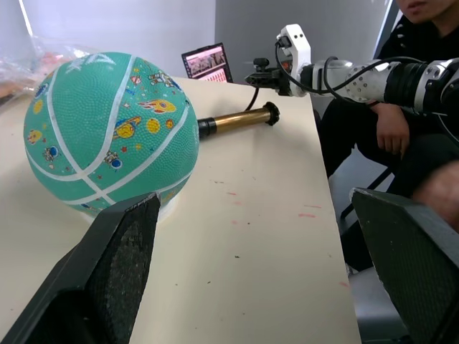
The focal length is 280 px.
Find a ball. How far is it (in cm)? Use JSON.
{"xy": [112, 134], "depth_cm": 20.8}
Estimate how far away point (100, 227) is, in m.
0.068
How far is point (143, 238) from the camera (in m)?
0.084
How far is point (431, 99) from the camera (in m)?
0.348
